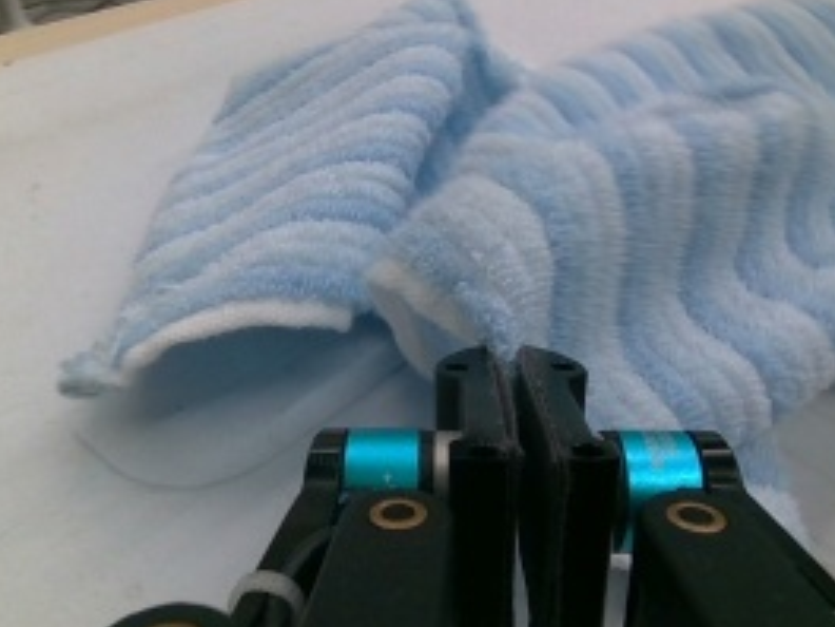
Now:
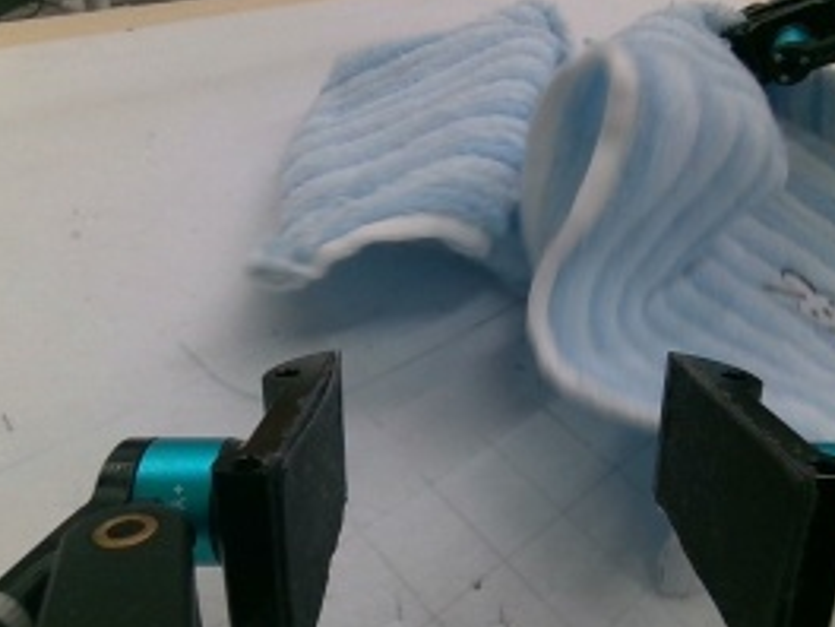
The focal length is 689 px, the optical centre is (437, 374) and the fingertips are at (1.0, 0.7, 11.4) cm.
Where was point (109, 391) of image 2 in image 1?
out of view
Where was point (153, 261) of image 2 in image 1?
[40, 338]
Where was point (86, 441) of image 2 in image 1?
out of view
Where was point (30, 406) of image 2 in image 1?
out of view
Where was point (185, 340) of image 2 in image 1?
[78, 429]
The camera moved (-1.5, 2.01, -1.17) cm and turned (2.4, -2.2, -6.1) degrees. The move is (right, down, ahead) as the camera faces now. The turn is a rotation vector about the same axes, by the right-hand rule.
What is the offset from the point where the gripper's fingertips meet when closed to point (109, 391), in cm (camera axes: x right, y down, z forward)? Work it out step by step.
Same point in image 1: out of view, so can't triangulate
Depth by eye: about 16.2 cm
Right of the camera = (x - centre x) * depth / focal length = (109 - 437) * 16.2 / 689 = -7.7 cm
Down from the camera = (y - centre y) * depth / focal length = (391 - 374) * 16.2 / 689 = 0.4 cm
From the fingertips = (right, down, depth) - fingertips = (-7.7, 0.4, 16.2) - (1.0, 0.7, 11.4) = (-8.7, -0.3, 4.8) cm
Would closing now pinch that exact spot? no
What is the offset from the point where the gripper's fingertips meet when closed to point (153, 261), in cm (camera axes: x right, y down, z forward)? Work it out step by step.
Same point in image 1: (40, 338)
Lens distortion: small
Without the rotation = (40, 338) rotated by (-2.4, 2.2, 6.1) degrees = (80, 328)
Parallax in x = 80 - 153 = -73 px
Pixels from centre = 80 - 437 = -357 px
Depth = (focal length * move right - pixels from centre * move ahead) / parallax = (689 * (-1.5) - (-357) * (-1.17)) / (-73) = (-1033.5 - 417.69) / (-73) = -1451.19 / (-73) = 19.9 cm
Right of the camera = (x - centre x) * depth / focal length = (153 - 437) * 19.9 / 689 = -8.2 cm
Down from the camera = (y - centre y) * depth / focal length = (261 - 374) * 19.9 / 689 = -3.3 cm
From the fingertips = (right, down, depth) - fingertips = (-8.2, -3.3, 19.9) - (1.0, 0.7, 11.4) = (-9.2, -4.0, 8.5) cm
Would closing now pinch that exact spot? no
